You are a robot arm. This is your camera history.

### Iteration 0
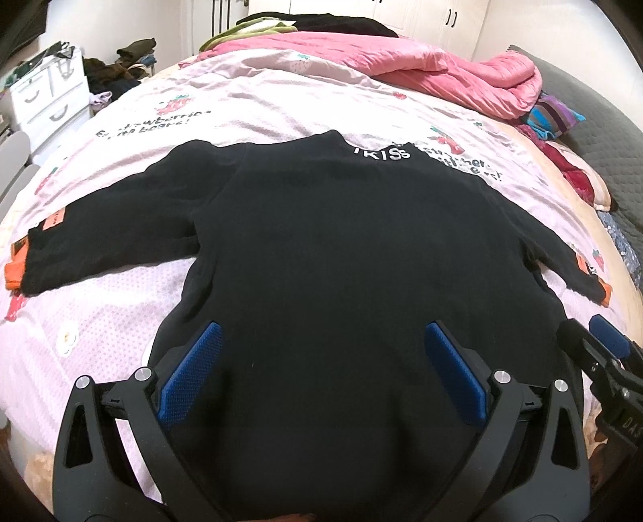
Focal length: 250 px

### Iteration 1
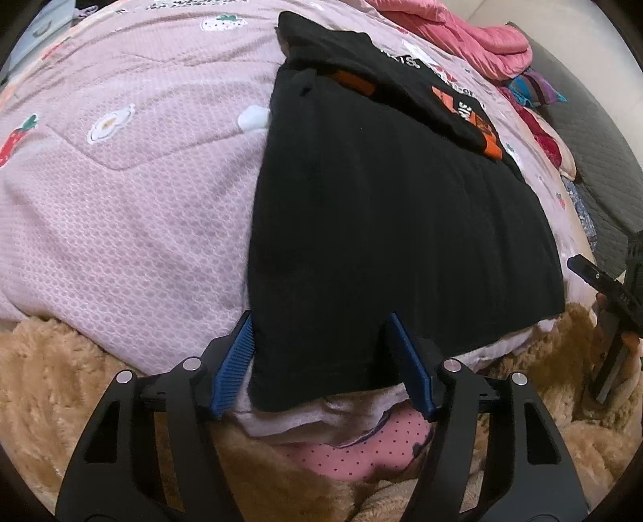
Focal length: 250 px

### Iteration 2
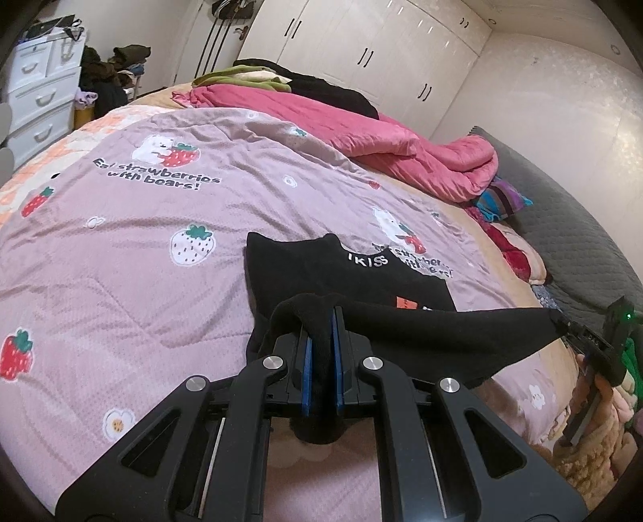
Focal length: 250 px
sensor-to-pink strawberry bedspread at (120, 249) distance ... 23 cm
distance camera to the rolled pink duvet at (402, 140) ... 94 cm
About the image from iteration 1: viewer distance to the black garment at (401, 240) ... 14 cm
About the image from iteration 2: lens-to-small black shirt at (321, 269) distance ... 35 cm
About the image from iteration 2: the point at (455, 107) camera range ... 224 cm
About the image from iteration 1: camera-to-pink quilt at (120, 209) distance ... 9 cm
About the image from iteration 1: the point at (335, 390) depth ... 10 cm
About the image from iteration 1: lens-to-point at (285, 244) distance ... 11 cm
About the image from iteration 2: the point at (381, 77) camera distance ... 207 cm
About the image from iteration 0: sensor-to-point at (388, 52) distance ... 59 cm
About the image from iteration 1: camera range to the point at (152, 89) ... 12 cm
